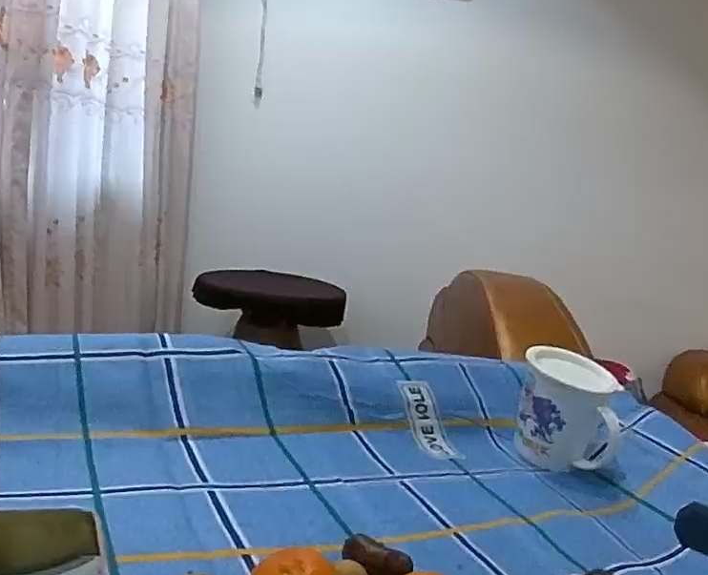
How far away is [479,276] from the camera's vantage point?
68.44 inches

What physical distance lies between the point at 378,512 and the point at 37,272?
1.527 meters

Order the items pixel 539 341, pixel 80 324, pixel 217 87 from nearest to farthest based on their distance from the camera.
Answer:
pixel 539 341 → pixel 80 324 → pixel 217 87

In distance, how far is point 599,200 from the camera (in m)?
2.622

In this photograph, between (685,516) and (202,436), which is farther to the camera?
(202,436)

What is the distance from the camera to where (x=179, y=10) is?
7.543ft

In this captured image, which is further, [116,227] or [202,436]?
[116,227]

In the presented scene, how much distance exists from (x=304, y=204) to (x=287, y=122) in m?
0.395

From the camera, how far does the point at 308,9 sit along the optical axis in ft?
8.404

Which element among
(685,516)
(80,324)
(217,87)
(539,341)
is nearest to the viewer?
(685,516)

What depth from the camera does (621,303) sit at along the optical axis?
8.755 feet

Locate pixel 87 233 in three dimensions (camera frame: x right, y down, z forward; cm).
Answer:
(-87.9, -21.7, 183.6)

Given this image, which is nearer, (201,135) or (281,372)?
(281,372)

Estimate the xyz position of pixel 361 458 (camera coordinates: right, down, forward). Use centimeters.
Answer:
(0.8, 13.9, 47.0)

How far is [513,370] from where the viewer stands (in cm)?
65.6

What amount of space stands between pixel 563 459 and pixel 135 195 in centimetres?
196.4

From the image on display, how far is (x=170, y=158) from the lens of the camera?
7.868ft

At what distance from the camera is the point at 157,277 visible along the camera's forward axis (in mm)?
2388

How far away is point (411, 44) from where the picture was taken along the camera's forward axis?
2.561 metres

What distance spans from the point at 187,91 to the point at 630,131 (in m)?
2.048

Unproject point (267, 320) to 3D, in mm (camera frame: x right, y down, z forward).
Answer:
(-330, 129, 2225)

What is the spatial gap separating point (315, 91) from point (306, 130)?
0.195m

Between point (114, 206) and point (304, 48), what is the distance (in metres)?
1.188
